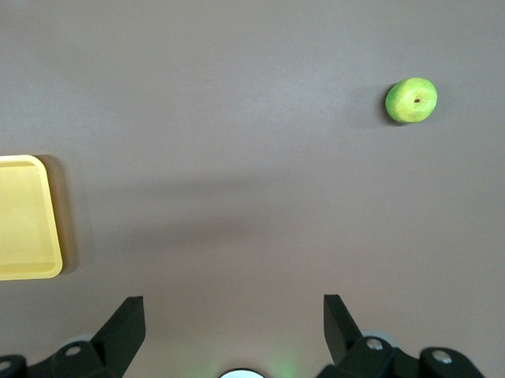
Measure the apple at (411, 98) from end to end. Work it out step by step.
Real size ≈ 7.7 cm
Edges: (411, 78), (411, 123)
Size in the image = 123 − 78 = 45 px
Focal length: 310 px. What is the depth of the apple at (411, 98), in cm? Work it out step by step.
Depth = focal length × real size / size in the image = 310 × 7.7 / 45 = 53.0 cm
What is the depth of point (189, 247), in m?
0.656
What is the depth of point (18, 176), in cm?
62.9
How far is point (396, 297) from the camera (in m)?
0.667
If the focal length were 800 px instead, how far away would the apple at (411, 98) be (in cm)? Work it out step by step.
Depth = focal length × real size / size in the image = 800 × 7.7 / 45 = 136.9 cm
